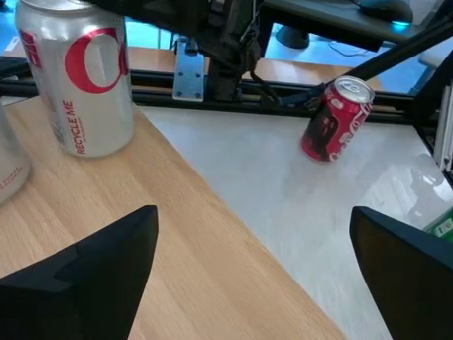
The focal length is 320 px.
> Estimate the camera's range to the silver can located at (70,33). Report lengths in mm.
179 millimetres
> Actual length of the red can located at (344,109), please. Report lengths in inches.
5.0 inches
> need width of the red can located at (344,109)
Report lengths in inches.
2.4 inches
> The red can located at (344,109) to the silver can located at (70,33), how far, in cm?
34.5 centimetres
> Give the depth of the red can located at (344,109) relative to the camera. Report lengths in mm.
417 millimetres
